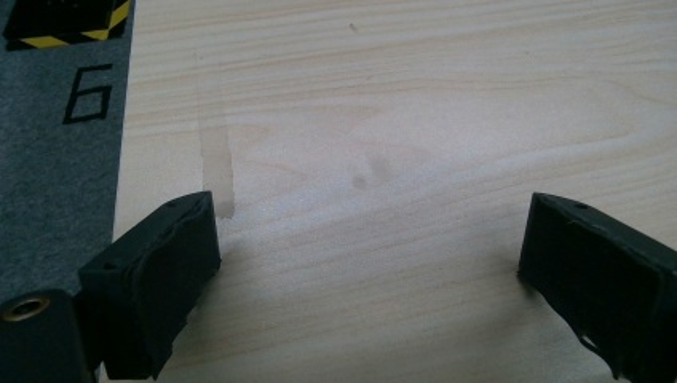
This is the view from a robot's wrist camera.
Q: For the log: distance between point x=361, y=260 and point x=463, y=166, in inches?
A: Approximately 1.8 inches.
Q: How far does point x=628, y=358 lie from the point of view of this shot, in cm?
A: Close to 6.0 centimeters.
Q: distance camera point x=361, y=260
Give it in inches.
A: Roughly 3.9 inches.
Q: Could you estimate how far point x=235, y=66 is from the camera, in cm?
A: The depth is 13.5 centimeters.
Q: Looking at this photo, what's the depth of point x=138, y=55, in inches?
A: 5.5 inches from the camera.
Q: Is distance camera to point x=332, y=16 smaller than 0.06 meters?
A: no
